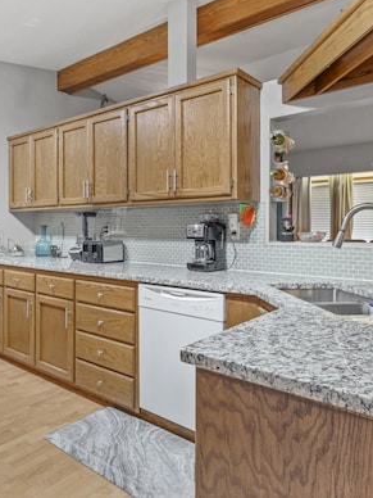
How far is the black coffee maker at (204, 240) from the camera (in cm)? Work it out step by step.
Endpoints: (206, 214), (206, 271)
Actual size ~ 39.0 cm
Apparent size = 271 - 214 = 57 px
Focal length ~ 410 px
Depth = focal length * actual size / apparent size = 410 * 39.0 / 57 = 280.5 cm
